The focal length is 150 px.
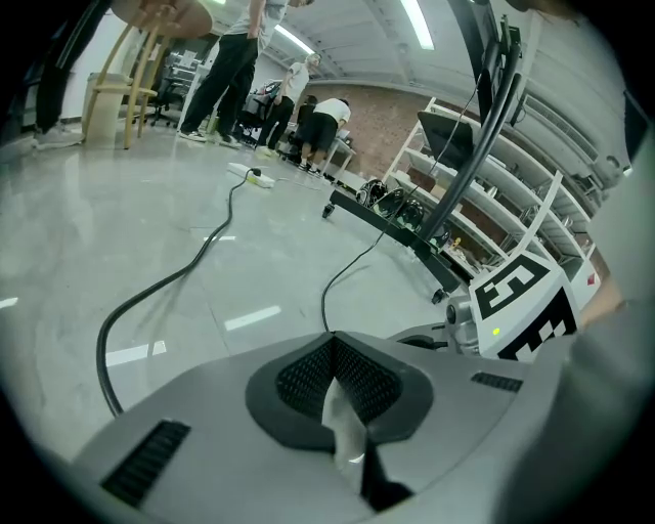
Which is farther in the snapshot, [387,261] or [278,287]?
[387,261]

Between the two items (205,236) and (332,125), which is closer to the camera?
(205,236)

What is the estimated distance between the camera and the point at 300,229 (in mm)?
416

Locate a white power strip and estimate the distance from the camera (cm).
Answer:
(252,176), 54.8 cm

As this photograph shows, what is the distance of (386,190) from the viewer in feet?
5.325

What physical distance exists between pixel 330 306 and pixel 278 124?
2691 mm

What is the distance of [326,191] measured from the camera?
1.343 meters

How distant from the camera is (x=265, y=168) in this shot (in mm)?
963

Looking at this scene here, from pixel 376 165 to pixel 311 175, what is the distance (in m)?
1.502

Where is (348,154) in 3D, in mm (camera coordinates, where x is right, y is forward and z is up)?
(416, 2917, 2227)

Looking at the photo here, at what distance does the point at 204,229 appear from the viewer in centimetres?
22.9

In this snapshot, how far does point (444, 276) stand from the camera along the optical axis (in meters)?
0.458

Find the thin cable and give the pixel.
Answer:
(337,275)

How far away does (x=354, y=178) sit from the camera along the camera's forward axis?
119.53 inches

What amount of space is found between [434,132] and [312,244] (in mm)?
766

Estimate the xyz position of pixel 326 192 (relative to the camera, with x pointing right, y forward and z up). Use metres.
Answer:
(-0.016, 1.280, 0.569)

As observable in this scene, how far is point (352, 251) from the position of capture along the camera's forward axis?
47.8cm

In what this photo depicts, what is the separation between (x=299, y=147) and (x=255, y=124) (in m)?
0.817

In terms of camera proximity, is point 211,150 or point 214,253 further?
point 211,150
